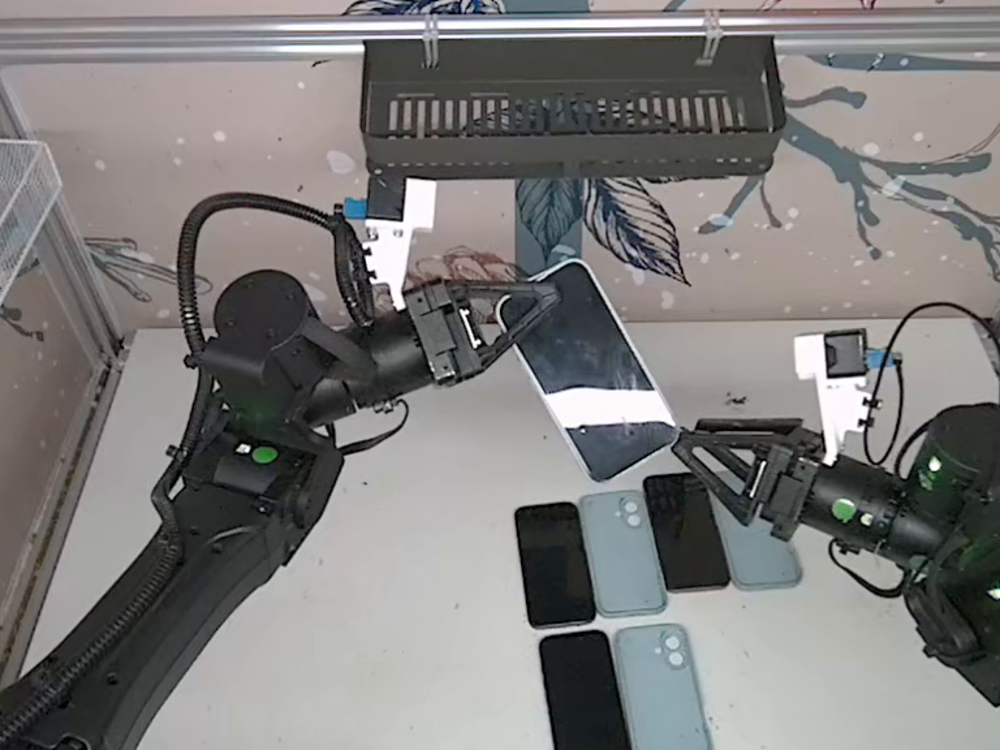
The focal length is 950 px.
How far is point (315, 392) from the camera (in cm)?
61.9
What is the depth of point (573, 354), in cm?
65.8
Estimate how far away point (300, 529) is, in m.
0.607
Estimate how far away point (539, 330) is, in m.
0.653
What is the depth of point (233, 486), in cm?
57.6
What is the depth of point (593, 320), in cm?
66.2
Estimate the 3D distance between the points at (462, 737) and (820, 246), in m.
0.751
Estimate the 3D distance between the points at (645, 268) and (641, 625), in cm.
48.8
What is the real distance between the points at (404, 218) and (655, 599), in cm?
53.2
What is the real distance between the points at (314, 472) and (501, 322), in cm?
16.5
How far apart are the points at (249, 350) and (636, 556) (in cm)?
59.1
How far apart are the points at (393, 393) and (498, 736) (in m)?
0.417
